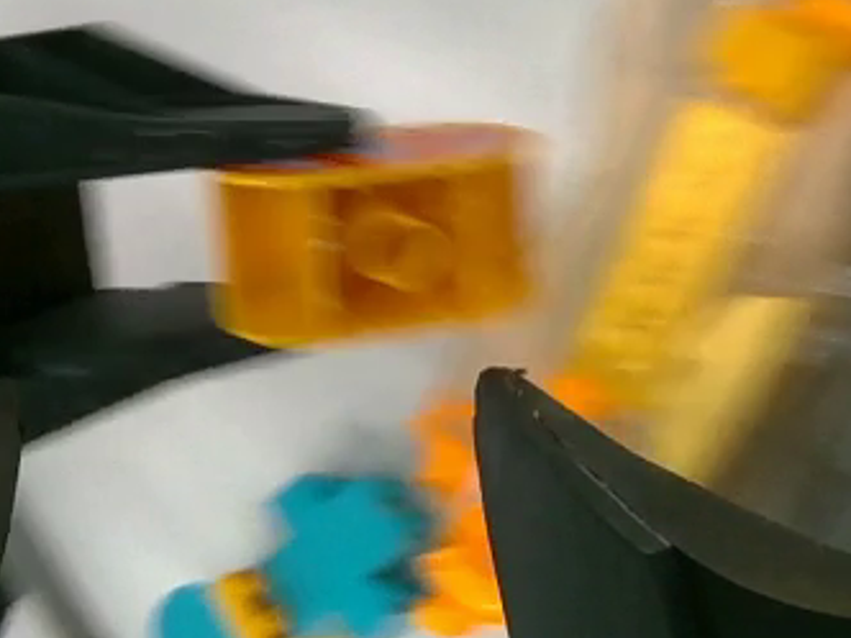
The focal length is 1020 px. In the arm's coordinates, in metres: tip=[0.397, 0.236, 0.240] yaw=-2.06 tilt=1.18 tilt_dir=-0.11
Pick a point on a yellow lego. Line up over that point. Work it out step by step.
Yellow lego: pixel (398, 231)
Going straight down, the gripper lands at: (704, 403)
Error right in the image ≈ -0.001 m
Error up in the image ≈ 0.030 m
Image right, in the arm's axes = (cos(yaw), sin(yaw)) = (cos(-2.06), sin(-2.06)) = (-0.470, -0.883)
Image up, in the arm's axes = (-sin(yaw), cos(yaw)) = (0.883, -0.470)
Move = error right · image right + error up · image up = -0.001 · (-0.470, -0.883) + 0.030 · (0.883, -0.470) = (0.027, -0.013) m
Target = tip + move = (0.397, 0.236) + (0.027, -0.013) = (0.424, 0.223) m
Length of the move = √(0.027² + (-0.013)²) = 0.030 m
Lined up already (within 0.02 m)? 0.030 ≥ 0.02, so no
